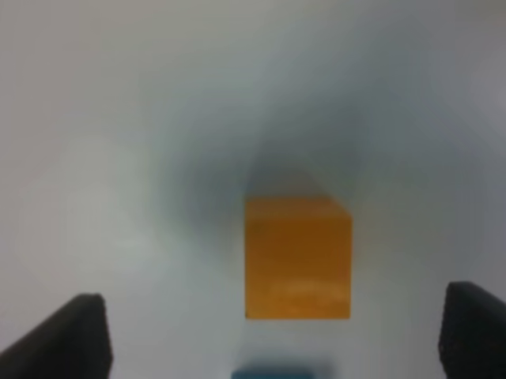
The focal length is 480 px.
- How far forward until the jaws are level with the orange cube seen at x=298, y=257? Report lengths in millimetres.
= 59
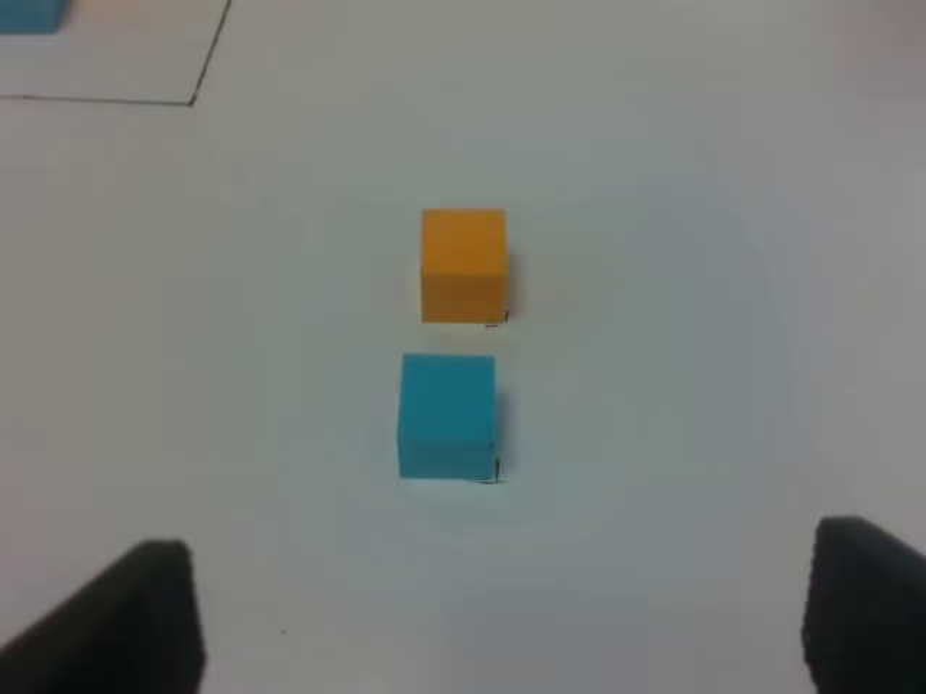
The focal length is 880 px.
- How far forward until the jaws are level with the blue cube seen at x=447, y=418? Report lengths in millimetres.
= 227
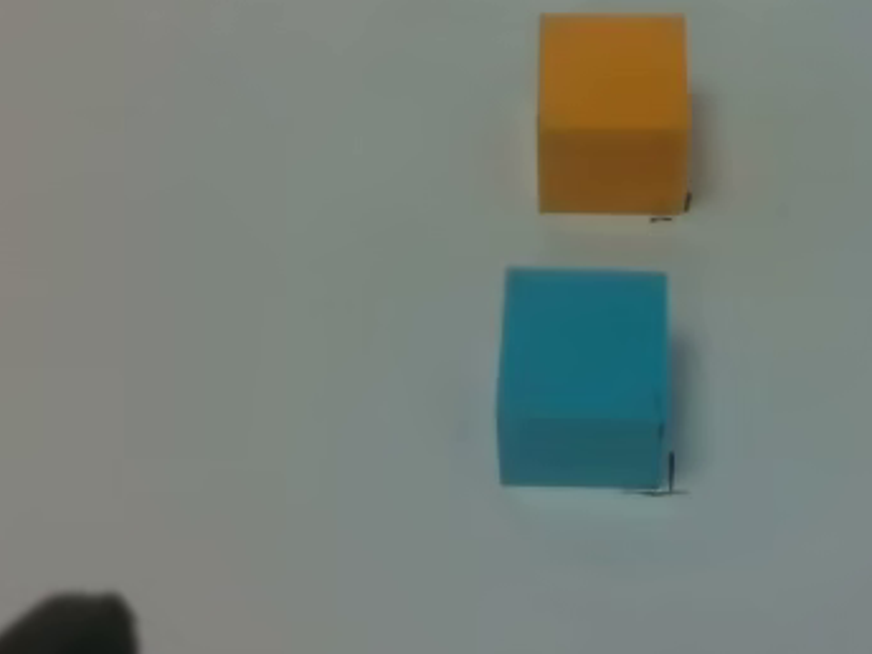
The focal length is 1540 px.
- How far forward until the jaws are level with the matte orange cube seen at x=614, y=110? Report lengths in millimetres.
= 294
